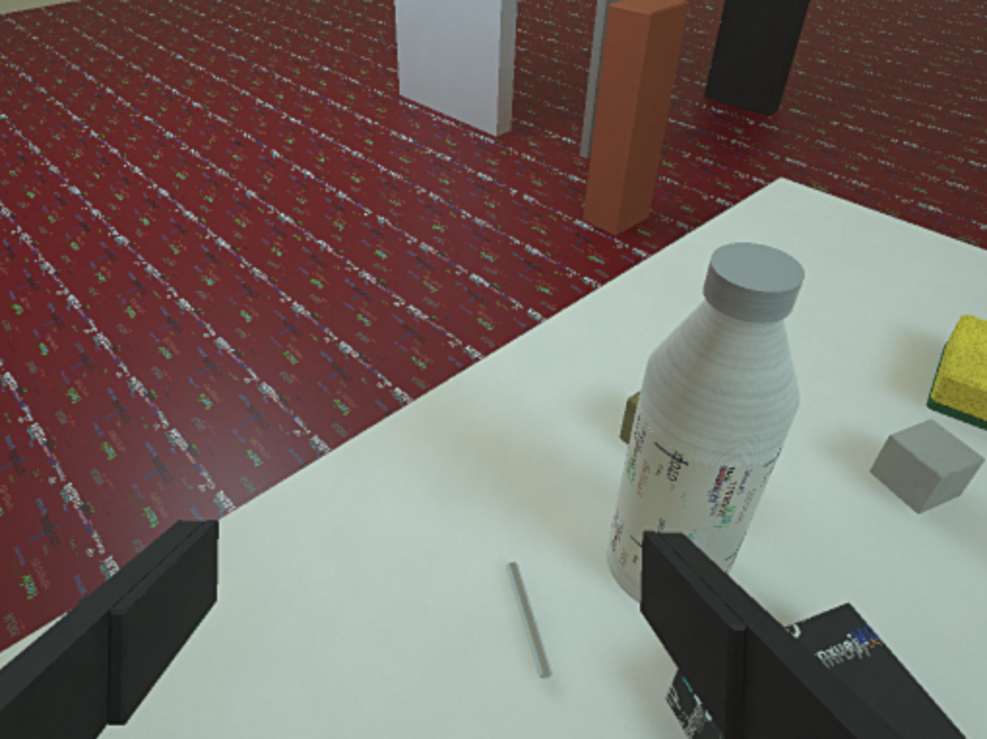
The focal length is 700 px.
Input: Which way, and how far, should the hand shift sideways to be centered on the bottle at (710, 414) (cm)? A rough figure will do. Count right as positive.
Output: +10
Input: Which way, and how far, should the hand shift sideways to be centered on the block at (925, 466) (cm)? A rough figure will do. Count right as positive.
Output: +25
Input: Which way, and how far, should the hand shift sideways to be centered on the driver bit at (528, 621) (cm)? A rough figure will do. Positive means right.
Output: +4
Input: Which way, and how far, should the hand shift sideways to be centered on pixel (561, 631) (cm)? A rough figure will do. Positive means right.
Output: +6
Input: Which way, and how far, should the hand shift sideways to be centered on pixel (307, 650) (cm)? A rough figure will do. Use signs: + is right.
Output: -6
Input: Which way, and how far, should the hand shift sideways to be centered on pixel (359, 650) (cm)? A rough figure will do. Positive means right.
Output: -3
